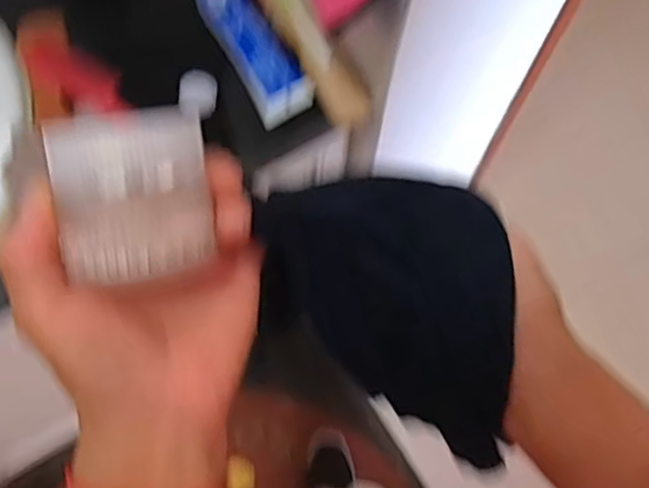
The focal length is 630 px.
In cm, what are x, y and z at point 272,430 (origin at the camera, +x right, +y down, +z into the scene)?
(-10.6, 37.3, 126.2)

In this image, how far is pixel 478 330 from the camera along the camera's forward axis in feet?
1.031

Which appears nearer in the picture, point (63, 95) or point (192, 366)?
point (192, 366)

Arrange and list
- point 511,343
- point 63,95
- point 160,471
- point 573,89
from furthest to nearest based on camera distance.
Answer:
point 573,89, point 63,95, point 511,343, point 160,471

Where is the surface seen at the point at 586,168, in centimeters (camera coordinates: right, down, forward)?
(77.3, -22.4, 188.9)

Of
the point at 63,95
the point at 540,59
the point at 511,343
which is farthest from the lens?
the point at 540,59

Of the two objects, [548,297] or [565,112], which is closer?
[548,297]

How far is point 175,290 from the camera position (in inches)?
10.50

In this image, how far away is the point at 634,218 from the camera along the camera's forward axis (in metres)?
1.875

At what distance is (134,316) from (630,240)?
1.914 m

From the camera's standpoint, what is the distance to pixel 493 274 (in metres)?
0.322

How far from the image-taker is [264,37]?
65.4 cm

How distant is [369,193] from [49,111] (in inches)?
16.48

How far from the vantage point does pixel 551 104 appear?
1872 millimetres

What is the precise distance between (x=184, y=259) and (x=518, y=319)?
17.5cm

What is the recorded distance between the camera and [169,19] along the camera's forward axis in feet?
2.657

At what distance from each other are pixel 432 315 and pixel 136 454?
0.154 meters

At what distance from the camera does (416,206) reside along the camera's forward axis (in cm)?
34.0

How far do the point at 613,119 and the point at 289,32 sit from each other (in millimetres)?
1471

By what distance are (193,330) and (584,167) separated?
184.8 cm

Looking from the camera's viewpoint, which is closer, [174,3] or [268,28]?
[268,28]

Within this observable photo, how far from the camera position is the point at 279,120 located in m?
0.642

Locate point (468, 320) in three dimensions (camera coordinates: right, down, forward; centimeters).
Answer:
(7.1, 3.8, 31.6)
